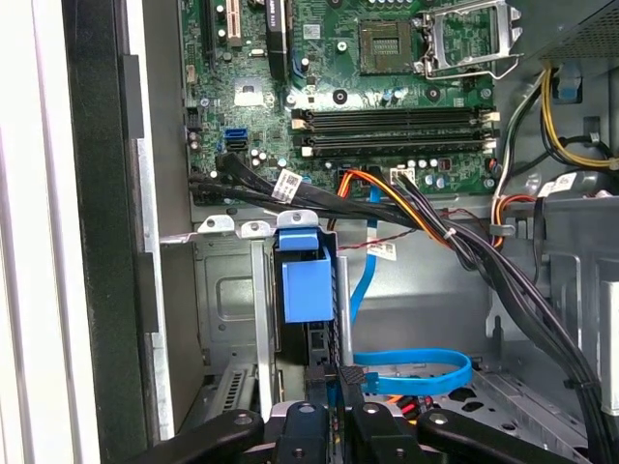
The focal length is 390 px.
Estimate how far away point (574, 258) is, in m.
0.23
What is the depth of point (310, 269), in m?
0.17
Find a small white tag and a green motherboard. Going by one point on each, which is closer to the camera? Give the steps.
Small white tag: pixel (288, 181), depth: about 23.0 cm
Green motherboard: pixel (353, 50), depth: about 30.1 cm
Compare the depths: 23.0 < 30.1
Closer: small white tag
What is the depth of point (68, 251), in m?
0.31
